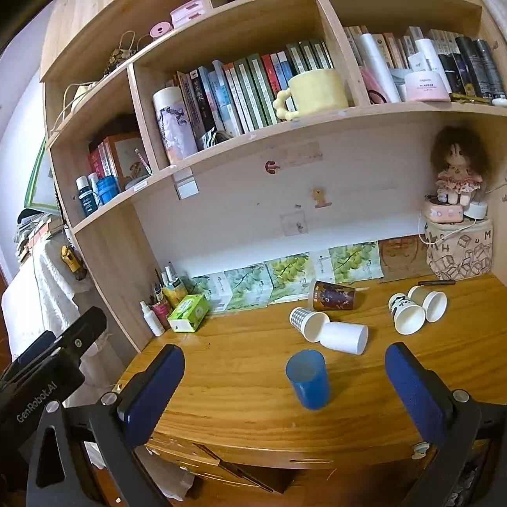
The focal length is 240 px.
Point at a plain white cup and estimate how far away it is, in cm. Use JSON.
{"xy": [343, 337], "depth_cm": 44.9}
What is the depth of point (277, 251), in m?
0.74
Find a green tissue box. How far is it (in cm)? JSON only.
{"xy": [188, 312], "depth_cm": 67.8}
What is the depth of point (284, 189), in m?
0.64
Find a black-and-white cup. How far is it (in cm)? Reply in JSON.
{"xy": [405, 312], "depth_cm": 44.3}
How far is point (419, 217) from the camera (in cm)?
61.7
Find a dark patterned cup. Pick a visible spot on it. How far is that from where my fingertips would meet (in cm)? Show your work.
Where the fingertips would meet: pixel (287, 341), depth ≈ 12.9 cm
Dark patterned cup: pixel (332, 296), depth ≈ 57.0 cm
Ahead = object depth − fingertip depth = 57.0 − 12.9 = 44.1 cm
Right of the fingertips ≈ 11.1 cm
Down from the fingertips ≈ 1.5 cm
Total distance = √(ahead² + right² + down²) = √(44.1² + 11.1² + 1.5²) = 45.5 cm
